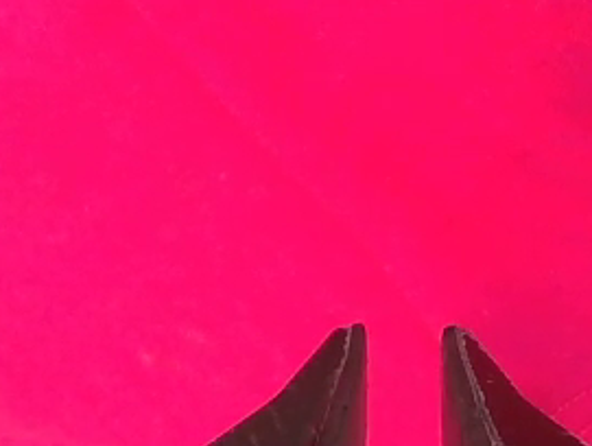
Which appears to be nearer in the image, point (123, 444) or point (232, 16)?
point (232, 16)

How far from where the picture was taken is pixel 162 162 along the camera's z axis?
7.31 inches

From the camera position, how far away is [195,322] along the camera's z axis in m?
0.205

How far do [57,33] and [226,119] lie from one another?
0.037 m

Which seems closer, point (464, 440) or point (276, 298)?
point (464, 440)

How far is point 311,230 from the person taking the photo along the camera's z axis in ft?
0.603

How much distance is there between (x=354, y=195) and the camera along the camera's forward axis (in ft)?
0.579

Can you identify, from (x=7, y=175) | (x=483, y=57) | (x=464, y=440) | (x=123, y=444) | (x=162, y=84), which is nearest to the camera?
(x=464, y=440)

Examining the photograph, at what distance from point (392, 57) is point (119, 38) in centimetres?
5.4

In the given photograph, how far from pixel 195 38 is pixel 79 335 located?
8.6 cm

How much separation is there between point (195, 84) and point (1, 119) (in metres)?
0.046

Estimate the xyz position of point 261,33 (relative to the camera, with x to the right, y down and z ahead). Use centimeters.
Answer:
(-0.6, -3.5, 16.5)

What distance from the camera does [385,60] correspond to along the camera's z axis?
160mm

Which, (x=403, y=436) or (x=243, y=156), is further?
(x=403, y=436)

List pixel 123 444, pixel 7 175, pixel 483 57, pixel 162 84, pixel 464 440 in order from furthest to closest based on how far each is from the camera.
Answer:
pixel 123 444 > pixel 7 175 > pixel 162 84 > pixel 483 57 > pixel 464 440

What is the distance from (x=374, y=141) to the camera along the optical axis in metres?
0.169

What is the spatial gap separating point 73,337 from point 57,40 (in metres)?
0.076

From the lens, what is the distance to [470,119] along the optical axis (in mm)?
161

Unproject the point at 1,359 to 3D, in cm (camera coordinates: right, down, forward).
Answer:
(-7.4, 3.5, 22.9)

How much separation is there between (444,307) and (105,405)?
3.76 inches

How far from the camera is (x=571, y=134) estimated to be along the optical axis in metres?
0.157

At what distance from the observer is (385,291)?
186 mm

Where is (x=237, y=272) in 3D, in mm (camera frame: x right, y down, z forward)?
(-13, 11, 195)
